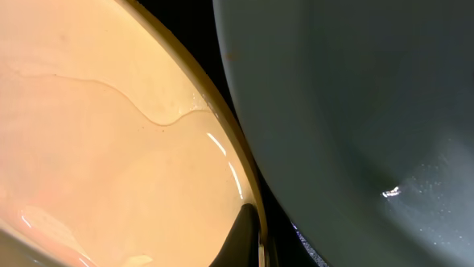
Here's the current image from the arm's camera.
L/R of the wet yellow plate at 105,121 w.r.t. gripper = left
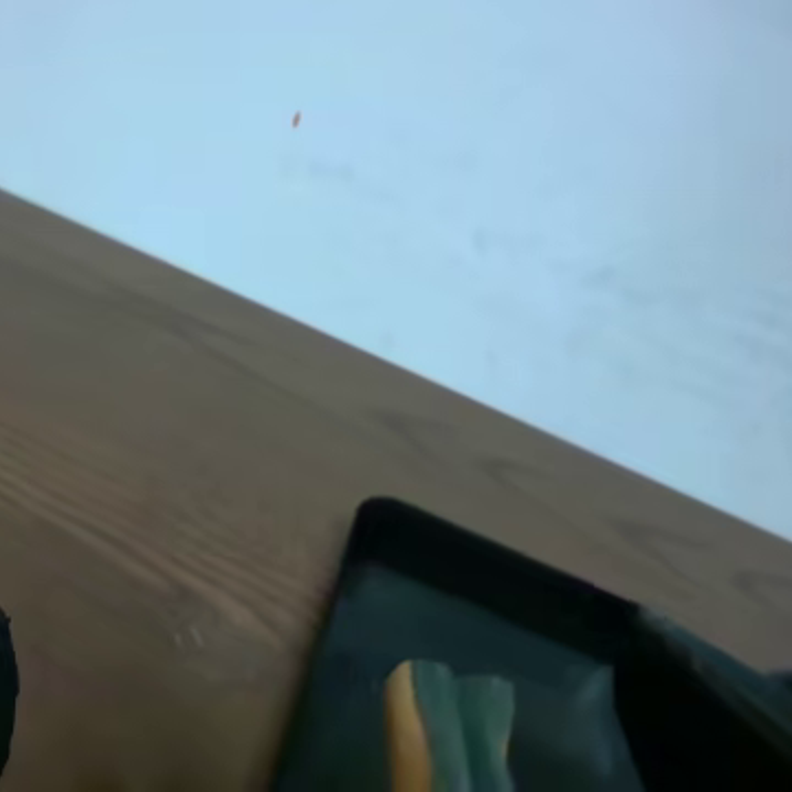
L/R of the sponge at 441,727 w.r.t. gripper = right
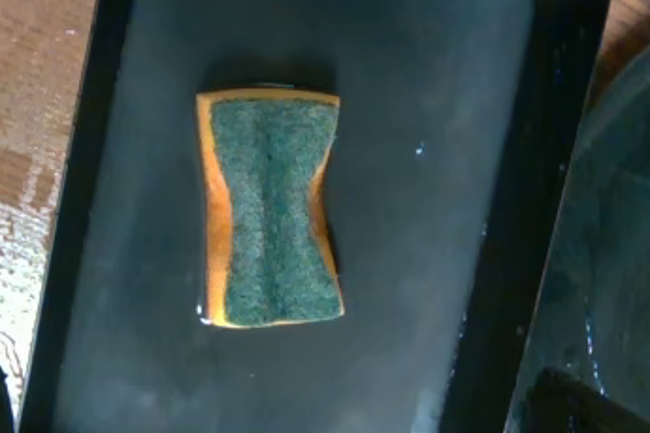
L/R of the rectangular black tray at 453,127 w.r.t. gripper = right
